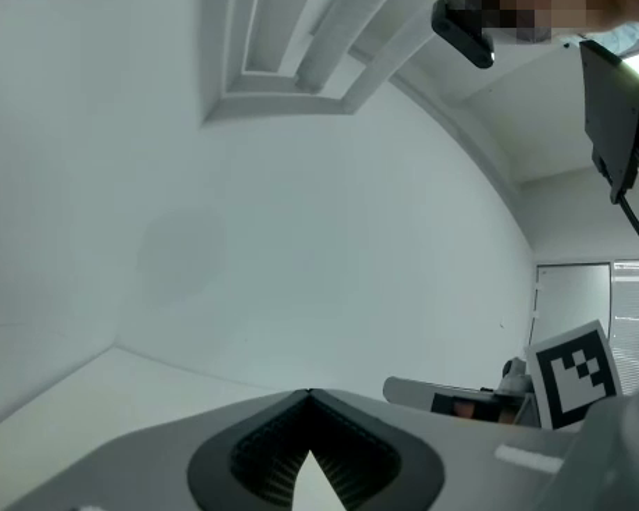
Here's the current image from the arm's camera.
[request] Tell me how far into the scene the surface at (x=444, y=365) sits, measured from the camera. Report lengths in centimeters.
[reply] I'd estimate 97.2 centimetres.
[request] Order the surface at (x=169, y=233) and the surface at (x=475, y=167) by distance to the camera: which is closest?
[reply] It looks like the surface at (x=169, y=233) is nearer.
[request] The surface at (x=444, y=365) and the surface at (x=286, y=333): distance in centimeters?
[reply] 93.8 centimetres or so.
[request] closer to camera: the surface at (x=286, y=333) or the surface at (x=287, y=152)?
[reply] The nearer one is the surface at (x=286, y=333).
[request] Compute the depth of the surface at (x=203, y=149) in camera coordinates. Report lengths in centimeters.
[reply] About 66.3 centimetres.
